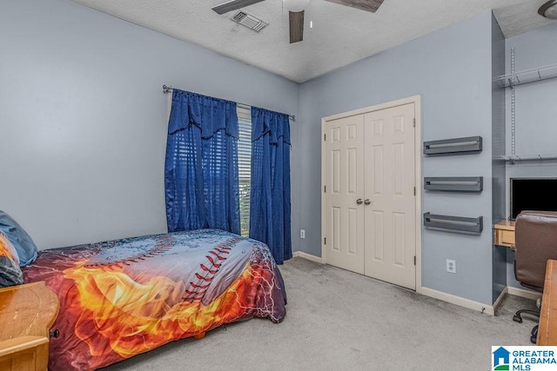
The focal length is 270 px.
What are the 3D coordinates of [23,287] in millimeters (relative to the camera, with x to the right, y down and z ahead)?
(-1166, 465, 1231)

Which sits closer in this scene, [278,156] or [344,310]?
[344,310]

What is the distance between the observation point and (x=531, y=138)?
8.85ft

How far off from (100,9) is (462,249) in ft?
13.4

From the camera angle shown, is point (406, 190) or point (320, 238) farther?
point (320, 238)

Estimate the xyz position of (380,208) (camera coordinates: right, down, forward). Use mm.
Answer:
(1224, 271, 3229)

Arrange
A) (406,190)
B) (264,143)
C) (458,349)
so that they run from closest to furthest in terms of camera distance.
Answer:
1. (458,349)
2. (406,190)
3. (264,143)

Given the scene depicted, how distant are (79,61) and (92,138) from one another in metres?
0.68

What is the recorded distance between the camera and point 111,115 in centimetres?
256

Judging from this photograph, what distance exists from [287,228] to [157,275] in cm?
237

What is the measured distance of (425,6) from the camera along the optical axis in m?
2.39

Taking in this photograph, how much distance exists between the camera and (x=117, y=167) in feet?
8.51

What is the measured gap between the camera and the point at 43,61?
88.0 inches

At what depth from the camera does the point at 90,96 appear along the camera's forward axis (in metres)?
2.45

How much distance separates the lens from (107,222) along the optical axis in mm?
2541

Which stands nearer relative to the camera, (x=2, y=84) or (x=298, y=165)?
(x=2, y=84)

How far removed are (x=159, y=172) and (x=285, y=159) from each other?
5.77 ft

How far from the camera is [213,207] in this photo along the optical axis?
3152mm

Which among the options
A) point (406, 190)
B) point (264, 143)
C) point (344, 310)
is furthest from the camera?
point (264, 143)

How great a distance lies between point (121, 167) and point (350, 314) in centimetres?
254

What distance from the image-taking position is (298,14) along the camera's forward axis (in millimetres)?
1981

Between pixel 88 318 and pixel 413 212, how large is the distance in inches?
117

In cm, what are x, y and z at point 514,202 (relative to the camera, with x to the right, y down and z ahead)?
(237, 17, 271)
